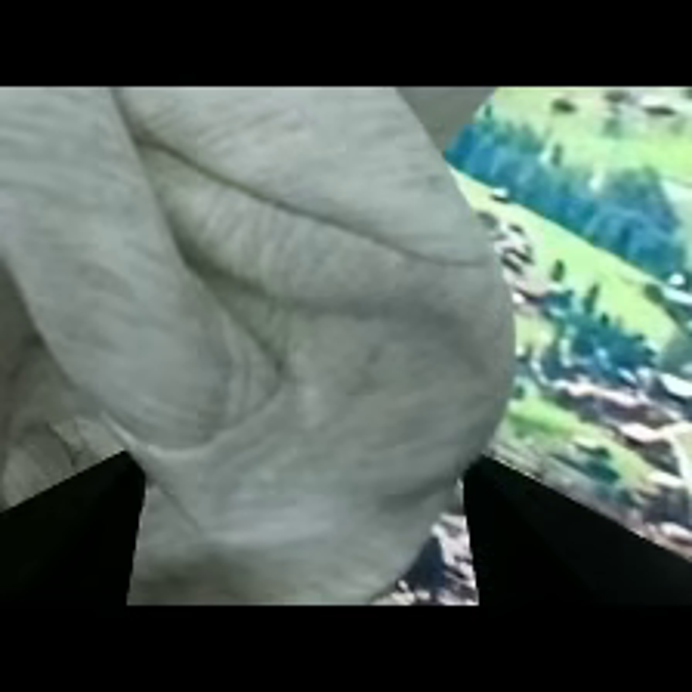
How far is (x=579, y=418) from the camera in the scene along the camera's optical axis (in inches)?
6.73

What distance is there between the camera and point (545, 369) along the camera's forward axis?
17.3 cm

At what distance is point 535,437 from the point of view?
0.579 ft

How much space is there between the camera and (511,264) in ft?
0.566

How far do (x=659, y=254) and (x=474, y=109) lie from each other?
55 mm

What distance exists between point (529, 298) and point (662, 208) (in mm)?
34

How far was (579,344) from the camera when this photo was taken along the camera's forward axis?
16.8 centimetres

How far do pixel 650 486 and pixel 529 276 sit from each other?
5.7 cm

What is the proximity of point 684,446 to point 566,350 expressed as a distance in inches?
1.31

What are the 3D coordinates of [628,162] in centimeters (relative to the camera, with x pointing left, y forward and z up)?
(-7.3, 15.8, 4.9)

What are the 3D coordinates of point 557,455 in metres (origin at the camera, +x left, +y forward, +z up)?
(-0.064, 0.175, -0.018)

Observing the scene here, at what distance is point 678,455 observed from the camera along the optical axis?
0.162 metres

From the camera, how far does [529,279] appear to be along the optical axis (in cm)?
17.1

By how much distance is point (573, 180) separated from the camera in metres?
0.164

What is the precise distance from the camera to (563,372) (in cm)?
17.1

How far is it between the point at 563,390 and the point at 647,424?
2.0 centimetres

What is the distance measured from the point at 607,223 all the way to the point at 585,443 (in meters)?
0.052

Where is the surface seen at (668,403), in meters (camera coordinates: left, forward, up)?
(-0.084, 0.162, -0.004)
